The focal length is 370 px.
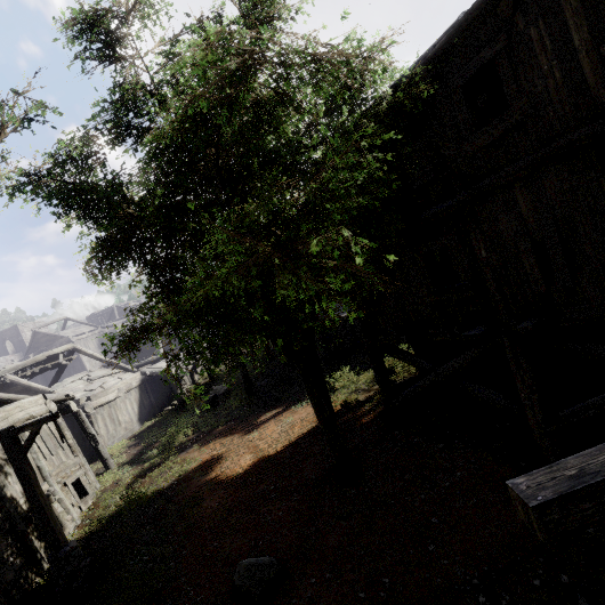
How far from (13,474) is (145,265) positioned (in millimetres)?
8582

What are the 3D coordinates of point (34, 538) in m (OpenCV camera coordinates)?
(-8.44, 7.43, 10.90)

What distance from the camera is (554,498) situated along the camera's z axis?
147 centimetres

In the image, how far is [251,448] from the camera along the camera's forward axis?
14217mm

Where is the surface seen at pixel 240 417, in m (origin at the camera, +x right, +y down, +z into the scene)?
(-3.15, 5.81, 18.07)

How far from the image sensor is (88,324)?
4919 cm

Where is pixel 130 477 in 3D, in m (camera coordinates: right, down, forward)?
(-7.42, 7.58, 15.19)

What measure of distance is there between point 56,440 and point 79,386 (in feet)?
25.2

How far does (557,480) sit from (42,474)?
1615cm

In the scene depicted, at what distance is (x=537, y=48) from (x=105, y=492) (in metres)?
19.1

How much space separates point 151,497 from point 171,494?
0.85m

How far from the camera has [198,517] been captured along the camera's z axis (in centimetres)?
1079

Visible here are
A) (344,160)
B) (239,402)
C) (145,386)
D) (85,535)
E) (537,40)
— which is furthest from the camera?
(145,386)

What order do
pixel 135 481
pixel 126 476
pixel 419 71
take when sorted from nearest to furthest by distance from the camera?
pixel 419 71 < pixel 135 481 < pixel 126 476

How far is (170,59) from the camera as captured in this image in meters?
6.99

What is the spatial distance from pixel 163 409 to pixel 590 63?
1021 inches

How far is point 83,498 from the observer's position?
47.6 ft

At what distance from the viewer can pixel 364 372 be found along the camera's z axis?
675 inches

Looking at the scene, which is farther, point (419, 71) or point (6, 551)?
point (6, 551)

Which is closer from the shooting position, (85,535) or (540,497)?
(540,497)

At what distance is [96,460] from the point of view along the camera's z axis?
19.4 meters

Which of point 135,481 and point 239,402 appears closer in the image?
point 135,481

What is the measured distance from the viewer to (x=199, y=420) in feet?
63.9
